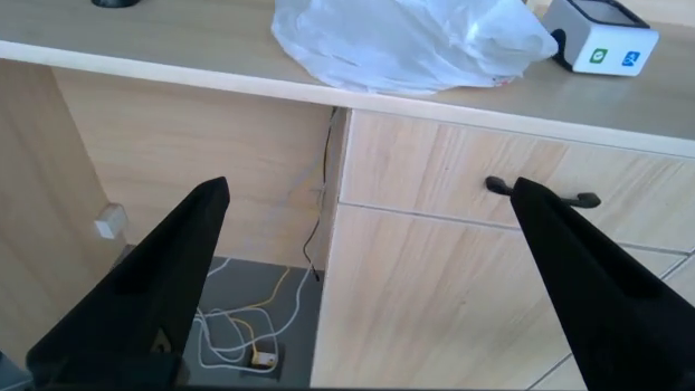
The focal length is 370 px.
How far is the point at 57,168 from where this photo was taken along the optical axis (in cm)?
98.7

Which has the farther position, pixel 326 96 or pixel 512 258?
pixel 512 258

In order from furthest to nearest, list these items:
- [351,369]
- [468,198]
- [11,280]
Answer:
[11,280], [351,369], [468,198]

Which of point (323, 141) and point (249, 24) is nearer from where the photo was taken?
point (249, 24)

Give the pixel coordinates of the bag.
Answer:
(413,40)

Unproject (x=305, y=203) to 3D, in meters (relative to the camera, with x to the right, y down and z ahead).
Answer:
(-0.133, 0.027, 1.159)

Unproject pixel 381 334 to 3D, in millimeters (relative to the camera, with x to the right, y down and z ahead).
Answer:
(60, 244, 630)

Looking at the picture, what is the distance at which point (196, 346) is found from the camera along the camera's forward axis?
113.2 cm

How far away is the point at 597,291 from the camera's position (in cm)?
8.6

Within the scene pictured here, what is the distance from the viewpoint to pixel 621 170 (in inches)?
12.86

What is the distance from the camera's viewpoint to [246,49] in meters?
0.430

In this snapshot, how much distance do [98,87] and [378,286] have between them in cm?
92.6

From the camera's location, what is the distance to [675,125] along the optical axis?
0.322 meters

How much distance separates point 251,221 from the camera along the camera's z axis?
48.77 inches

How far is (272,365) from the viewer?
111.8 centimetres

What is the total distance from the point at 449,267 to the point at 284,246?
0.894m

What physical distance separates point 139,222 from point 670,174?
4.674 feet

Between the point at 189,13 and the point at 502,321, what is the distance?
631 mm
